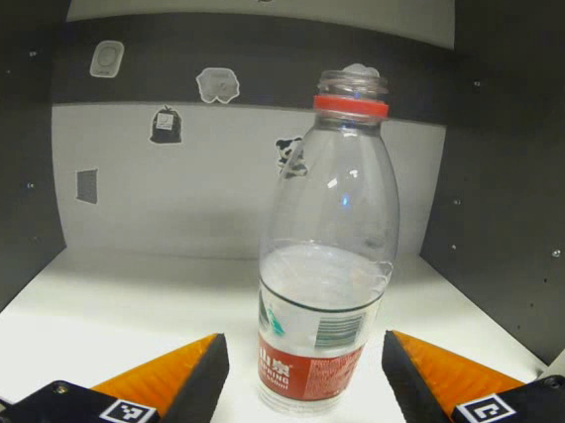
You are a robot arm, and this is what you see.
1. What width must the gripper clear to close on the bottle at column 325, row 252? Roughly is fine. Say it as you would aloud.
six centimetres
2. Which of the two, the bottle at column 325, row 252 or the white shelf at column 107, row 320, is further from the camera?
the white shelf
